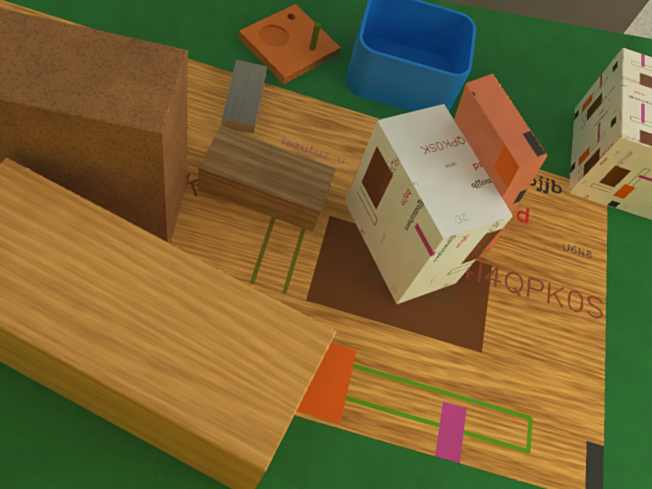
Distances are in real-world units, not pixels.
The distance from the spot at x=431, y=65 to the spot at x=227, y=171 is 24.8 centimetres.
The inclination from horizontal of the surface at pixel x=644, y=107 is 0 degrees.
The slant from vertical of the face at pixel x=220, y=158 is 90 degrees.
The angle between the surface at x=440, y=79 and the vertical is 0 degrees.
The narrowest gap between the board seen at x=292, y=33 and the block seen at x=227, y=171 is 9.0 centimetres.
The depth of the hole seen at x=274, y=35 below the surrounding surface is 0.3 centimetres.
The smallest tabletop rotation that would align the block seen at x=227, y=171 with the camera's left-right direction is 17 degrees.
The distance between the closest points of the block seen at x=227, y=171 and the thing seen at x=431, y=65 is 10.8 centimetres.
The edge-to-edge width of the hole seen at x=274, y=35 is 2.7 centimetres.
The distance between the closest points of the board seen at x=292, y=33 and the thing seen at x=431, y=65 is 1.2 centimetres.
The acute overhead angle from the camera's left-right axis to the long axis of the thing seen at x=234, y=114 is 84 degrees.
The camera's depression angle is 60 degrees.
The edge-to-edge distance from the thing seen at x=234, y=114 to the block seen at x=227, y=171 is 2.2 centimetres.
